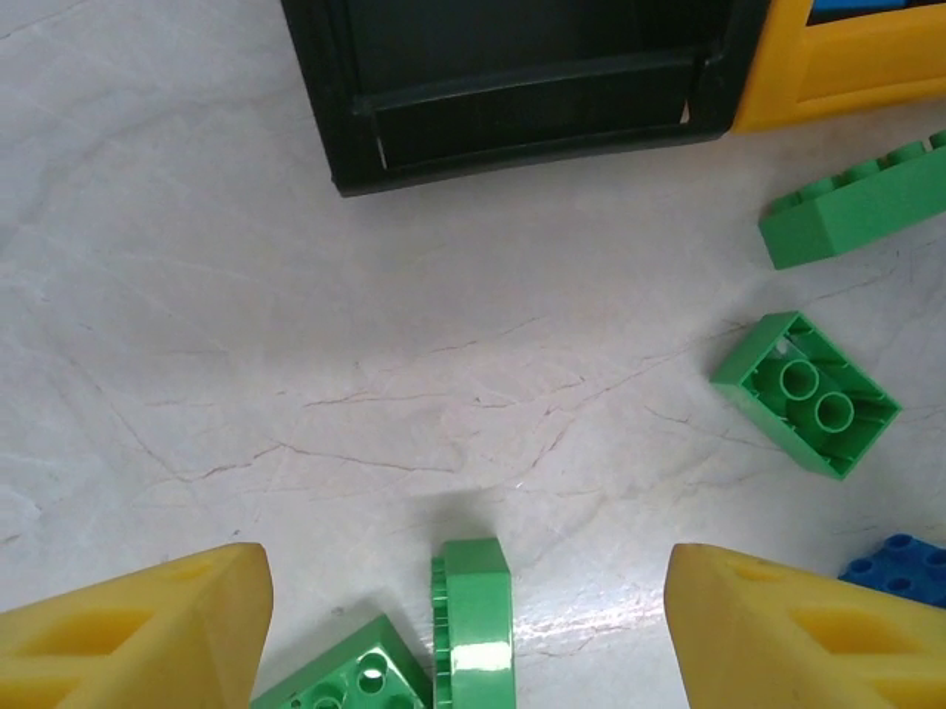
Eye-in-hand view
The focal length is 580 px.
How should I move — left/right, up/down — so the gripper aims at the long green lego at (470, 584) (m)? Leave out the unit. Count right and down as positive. [0.001, 0.063]
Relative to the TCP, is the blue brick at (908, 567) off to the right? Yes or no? Yes.
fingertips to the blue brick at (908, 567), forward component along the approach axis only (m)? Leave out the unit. 0.073
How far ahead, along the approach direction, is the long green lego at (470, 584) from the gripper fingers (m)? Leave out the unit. 0.056
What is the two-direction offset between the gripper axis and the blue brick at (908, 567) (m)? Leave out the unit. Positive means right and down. [0.148, 0.076]
